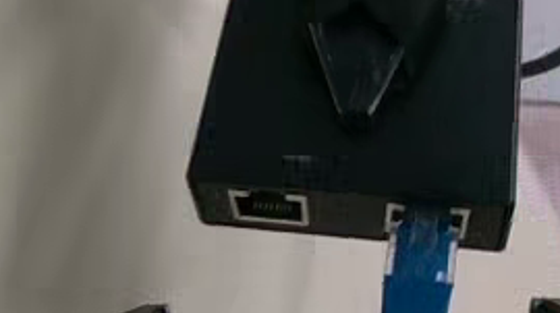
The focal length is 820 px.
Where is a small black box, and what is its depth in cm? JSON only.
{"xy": [274, 166], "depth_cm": 13.9}
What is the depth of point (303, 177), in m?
0.14
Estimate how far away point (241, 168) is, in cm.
14.0
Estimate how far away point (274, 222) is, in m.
0.15
